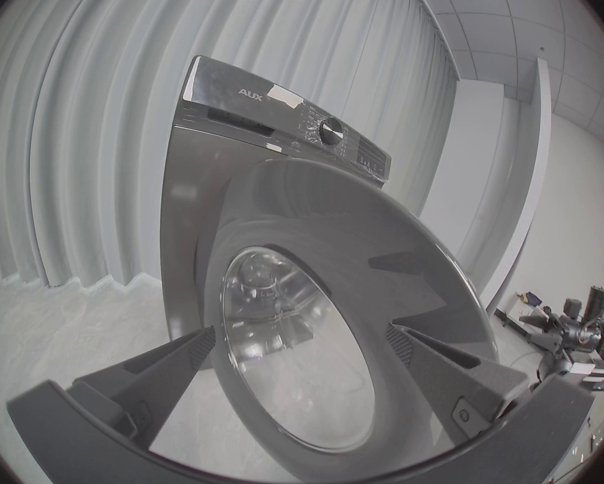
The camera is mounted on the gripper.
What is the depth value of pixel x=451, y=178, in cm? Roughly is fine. Approximately 188 centimeters.
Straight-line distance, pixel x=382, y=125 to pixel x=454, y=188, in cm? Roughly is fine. It comes to 152 centimeters.
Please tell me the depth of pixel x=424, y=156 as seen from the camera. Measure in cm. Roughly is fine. Approximately 167 centimeters.
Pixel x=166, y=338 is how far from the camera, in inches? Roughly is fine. That's 22 inches.
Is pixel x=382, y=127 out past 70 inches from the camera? no
